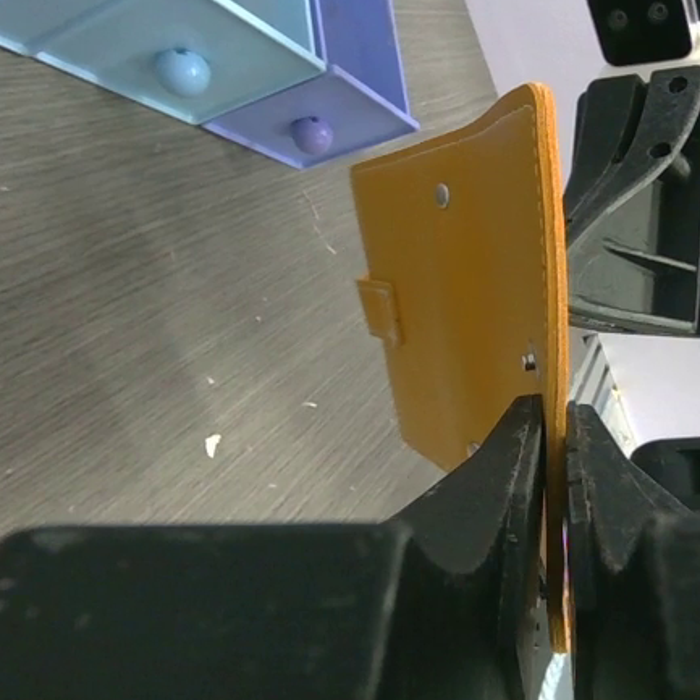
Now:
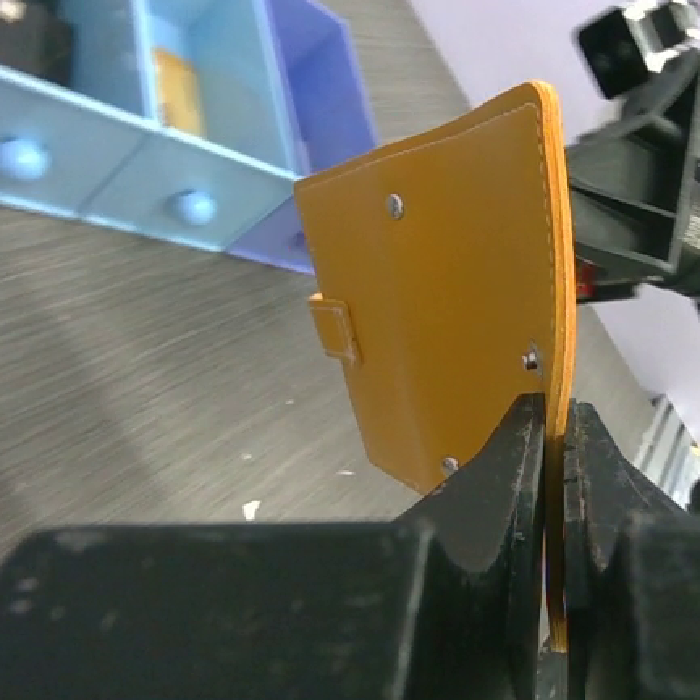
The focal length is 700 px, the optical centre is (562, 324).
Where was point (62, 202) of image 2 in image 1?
[10, 31]
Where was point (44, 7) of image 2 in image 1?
out of view
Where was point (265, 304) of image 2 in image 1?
[240, 196]
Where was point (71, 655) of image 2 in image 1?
on the gripper
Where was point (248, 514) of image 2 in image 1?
[209, 450]
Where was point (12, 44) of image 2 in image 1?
out of view
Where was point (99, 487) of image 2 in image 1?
[44, 412]
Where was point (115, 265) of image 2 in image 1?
[71, 125]
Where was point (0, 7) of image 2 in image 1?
out of view
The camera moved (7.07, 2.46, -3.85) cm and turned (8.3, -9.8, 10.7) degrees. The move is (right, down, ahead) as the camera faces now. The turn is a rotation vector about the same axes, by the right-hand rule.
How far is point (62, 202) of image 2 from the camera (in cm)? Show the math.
In image 1: (10, 31)
Lens distortion: too large to triangulate
Estimated depth ≈ 31.9 cm
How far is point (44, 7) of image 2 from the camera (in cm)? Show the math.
In image 1: out of view, so can't triangulate
Estimated depth ≈ 34.9 cm
